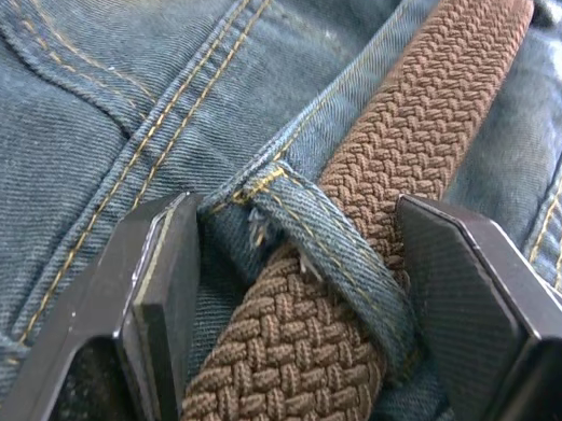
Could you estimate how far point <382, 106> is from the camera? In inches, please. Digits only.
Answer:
4.3
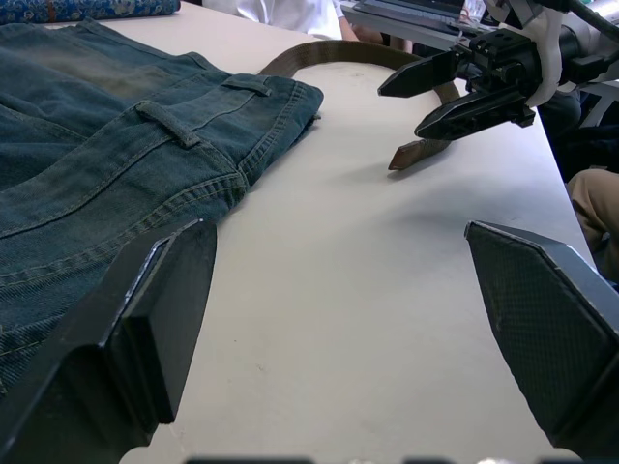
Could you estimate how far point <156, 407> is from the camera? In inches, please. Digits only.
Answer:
2.7
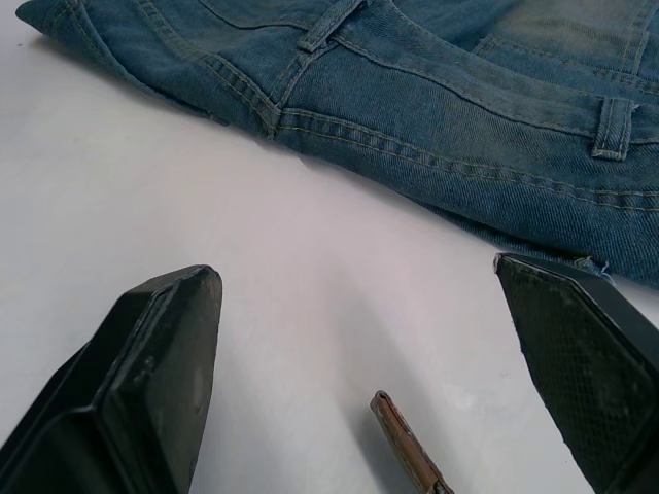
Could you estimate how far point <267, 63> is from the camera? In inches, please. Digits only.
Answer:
8.6
